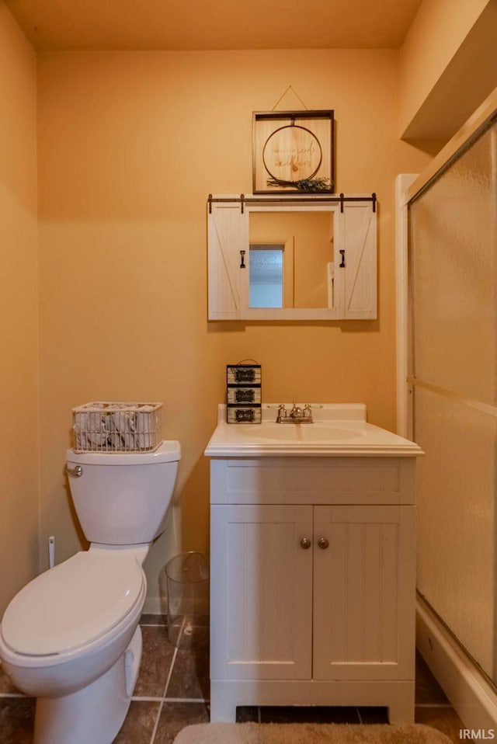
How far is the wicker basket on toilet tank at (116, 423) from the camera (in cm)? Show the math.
Opposite edges: (72, 425), (161, 426)
Actual span ≈ 35.4 cm
Apparent span = sqrt((161 - 72)^2 + (426 - 425)^2) = 89 px
Focal length ≈ 340 px
Distance from the camera = focal length * actual span / apparent span = 340 * 35.4 / 89 = 135.2 cm
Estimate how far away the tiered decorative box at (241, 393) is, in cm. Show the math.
Opposite edges: (243, 363), (243, 424)
Actual span ≈ 26.1 cm
Apparent span = 424 - 363 = 61 px
Distance from the camera = focal length * actual span / apparent span = 340 * 26.1 / 61 = 145.5 cm
